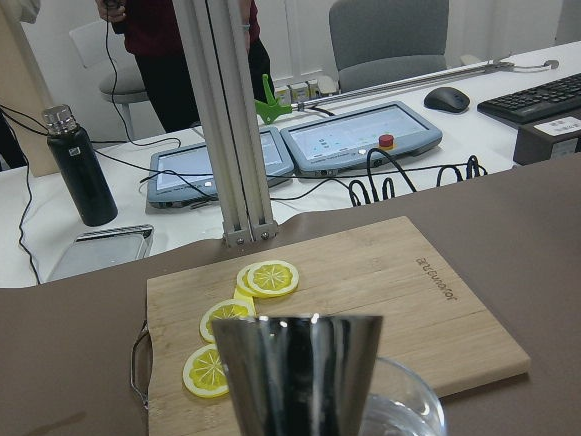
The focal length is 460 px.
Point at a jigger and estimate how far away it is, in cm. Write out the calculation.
Pixel: (297, 370)
Edges: (231, 397), (366, 397)
Apparent size = 366 − 231 = 135 px
Real size ≈ 3.4 cm
Distance from the camera = focal length × real size ÷ apparent size = 460 × 3.4 ÷ 135 = 11.6 cm
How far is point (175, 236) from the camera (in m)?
0.84
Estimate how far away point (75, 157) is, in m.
0.82
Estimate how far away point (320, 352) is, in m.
0.10
